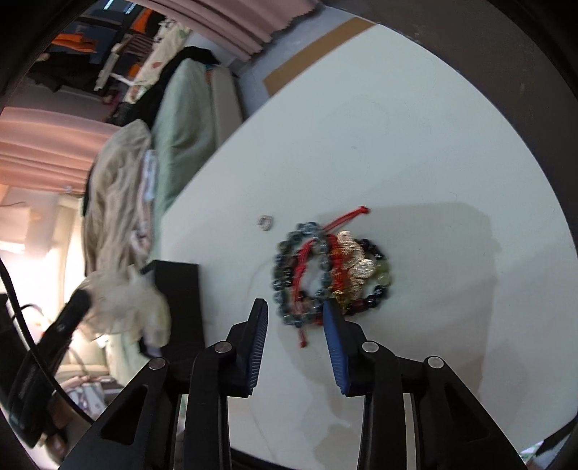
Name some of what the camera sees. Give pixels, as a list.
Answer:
- tangled red cord (346, 216)

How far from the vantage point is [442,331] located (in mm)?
91

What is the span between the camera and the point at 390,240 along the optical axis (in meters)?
0.118

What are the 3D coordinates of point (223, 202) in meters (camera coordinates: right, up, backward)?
(-0.074, 0.051, -0.231)

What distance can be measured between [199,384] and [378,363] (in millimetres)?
60

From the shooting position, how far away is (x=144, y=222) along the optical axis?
0.417 meters

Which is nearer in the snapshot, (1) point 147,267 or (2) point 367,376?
(2) point 367,376

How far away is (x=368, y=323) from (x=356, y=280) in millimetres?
27

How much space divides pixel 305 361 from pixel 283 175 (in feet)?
0.476

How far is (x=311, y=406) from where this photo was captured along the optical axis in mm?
133

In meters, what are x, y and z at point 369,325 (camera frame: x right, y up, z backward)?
(0.046, -0.045, -0.119)

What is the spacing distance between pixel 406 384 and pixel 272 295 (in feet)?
0.400

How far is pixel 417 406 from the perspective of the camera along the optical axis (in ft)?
0.176

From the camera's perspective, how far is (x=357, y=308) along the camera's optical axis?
121 mm

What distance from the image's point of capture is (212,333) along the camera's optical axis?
218 millimetres

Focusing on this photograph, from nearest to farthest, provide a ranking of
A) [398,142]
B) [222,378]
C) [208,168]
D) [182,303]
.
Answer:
[222,378]
[398,142]
[182,303]
[208,168]

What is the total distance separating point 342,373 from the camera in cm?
6.9
